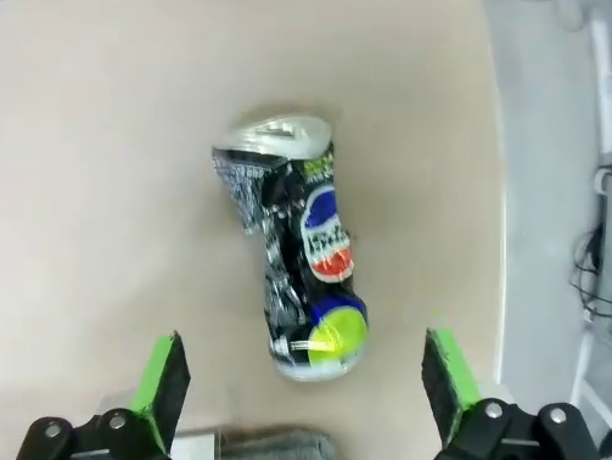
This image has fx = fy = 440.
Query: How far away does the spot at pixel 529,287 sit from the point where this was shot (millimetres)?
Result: around 1316 mm
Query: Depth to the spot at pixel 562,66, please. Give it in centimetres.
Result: around 107.8 cm
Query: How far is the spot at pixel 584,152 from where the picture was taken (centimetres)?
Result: around 117.2 cm
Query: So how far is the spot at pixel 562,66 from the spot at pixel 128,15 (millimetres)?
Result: around 1274 mm
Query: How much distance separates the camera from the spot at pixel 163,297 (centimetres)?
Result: around 25.2 cm
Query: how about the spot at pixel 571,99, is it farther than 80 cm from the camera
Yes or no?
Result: yes
